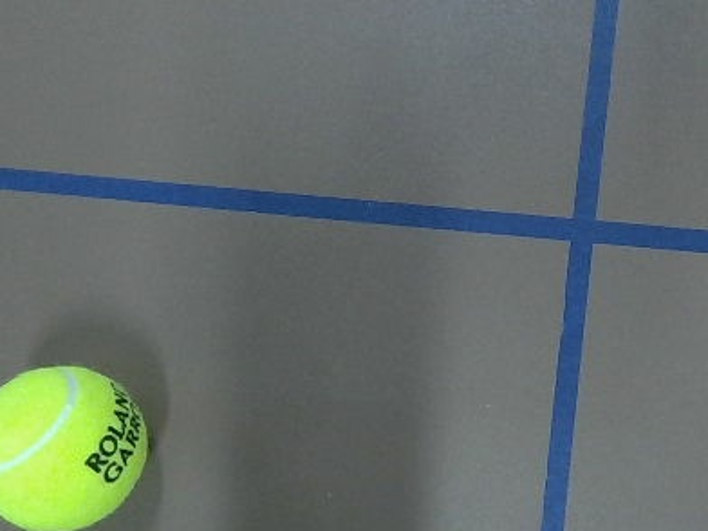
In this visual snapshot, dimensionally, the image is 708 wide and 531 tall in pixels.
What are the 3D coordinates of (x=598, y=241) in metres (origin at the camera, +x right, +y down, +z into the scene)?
(0.108, -0.011, 0.361)

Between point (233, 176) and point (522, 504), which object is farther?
point (233, 176)

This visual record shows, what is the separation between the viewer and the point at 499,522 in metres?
0.363

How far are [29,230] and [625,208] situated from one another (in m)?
0.274

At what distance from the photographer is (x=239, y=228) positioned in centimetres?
38.9

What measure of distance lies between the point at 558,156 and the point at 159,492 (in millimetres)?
237

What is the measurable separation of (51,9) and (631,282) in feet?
0.970

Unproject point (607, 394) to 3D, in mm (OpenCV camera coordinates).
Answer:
(112, 57, 357)

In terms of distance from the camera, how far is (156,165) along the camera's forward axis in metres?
0.397

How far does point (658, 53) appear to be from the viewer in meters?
0.360

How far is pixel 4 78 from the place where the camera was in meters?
0.412

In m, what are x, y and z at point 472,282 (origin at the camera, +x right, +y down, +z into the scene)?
(0.053, 0.008, 0.370)

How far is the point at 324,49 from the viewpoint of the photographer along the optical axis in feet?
1.267

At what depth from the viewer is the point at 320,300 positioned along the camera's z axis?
38.1 centimetres

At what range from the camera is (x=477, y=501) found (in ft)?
1.197

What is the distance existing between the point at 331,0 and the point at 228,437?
205mm

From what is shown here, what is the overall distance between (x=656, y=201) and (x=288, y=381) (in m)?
0.184

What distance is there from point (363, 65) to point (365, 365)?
136 millimetres

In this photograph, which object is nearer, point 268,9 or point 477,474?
point 477,474

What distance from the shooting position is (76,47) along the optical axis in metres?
0.406
